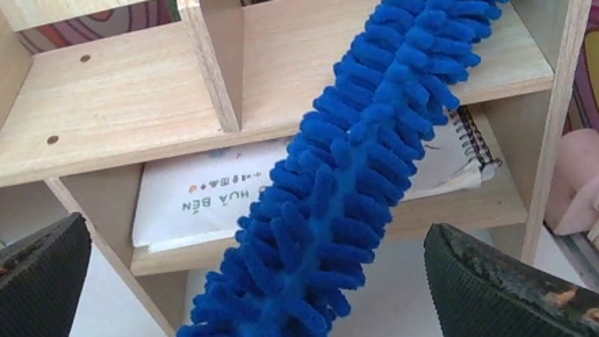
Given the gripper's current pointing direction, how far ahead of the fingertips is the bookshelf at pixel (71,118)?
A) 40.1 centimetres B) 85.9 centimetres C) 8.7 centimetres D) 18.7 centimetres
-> D
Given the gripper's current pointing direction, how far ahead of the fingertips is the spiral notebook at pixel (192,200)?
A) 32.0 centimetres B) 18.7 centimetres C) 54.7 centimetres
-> B
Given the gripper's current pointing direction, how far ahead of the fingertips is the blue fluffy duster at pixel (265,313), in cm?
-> 1.0 centimetres.
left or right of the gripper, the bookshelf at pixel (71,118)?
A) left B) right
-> A
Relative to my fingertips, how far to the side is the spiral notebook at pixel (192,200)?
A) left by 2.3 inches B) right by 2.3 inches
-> A
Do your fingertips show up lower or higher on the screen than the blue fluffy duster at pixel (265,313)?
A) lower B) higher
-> B
